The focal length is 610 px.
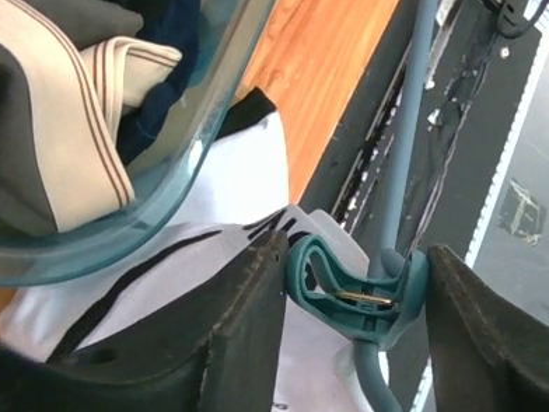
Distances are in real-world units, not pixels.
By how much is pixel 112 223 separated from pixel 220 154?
102 mm

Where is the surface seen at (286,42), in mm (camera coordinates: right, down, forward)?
(9, -113, 417)

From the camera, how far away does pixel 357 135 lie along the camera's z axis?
44.7cm

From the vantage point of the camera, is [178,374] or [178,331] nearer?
[178,374]

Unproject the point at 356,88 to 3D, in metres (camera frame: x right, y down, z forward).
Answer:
(0.062, -0.088, 0.449)

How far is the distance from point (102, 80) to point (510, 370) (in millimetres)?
231

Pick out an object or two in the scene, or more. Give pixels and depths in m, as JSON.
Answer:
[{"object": "teal clip", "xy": [359, 297], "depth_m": 0.140}]

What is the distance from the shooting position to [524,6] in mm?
527

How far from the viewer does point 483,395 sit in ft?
0.24

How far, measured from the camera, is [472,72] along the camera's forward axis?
0.50m

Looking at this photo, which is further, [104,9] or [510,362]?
[104,9]

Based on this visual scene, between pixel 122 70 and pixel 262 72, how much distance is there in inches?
6.11

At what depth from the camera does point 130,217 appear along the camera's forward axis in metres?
0.28

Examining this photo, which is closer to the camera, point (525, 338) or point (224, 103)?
point (525, 338)

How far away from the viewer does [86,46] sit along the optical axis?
26.5 cm

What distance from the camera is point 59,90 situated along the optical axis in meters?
0.24

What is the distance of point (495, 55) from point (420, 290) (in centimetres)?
43.8

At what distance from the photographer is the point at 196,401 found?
0.07 meters
